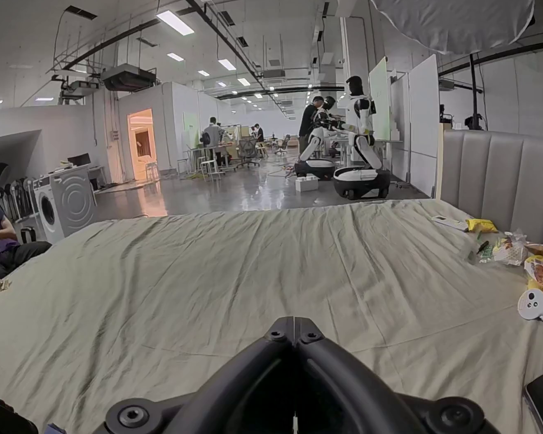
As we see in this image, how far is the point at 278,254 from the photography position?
0.640 metres

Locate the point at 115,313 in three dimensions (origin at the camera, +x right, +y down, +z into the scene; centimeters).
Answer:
(-35.1, 20.9, 42.2)

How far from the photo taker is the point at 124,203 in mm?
4230

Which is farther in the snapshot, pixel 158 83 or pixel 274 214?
pixel 158 83

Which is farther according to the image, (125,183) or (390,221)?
(125,183)

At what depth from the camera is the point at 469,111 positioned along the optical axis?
537.2 centimetres

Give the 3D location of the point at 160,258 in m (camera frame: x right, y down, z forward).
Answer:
(-0.346, 0.125, 0.669)

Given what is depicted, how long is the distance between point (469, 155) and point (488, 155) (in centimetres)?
11.6

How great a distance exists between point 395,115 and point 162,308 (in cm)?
412.7

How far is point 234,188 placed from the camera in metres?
4.206

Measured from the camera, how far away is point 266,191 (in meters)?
3.778

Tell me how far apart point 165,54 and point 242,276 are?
26.446 feet

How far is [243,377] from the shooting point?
0.064 metres

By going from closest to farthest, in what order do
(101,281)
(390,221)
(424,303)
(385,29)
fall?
(424,303)
(101,281)
(390,221)
(385,29)

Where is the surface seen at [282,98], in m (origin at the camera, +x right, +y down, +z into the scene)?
(0.255, -3.558, 6.466)

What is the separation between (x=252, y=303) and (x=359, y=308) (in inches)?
8.28

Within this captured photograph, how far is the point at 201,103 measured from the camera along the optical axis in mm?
6866

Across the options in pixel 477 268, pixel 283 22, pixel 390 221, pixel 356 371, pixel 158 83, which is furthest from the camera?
pixel 158 83

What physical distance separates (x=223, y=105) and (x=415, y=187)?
6101mm

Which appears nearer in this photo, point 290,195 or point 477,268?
point 477,268

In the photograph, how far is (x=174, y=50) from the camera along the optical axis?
222.66 inches

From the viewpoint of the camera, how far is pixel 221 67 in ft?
21.281

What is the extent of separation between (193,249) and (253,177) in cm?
443.6
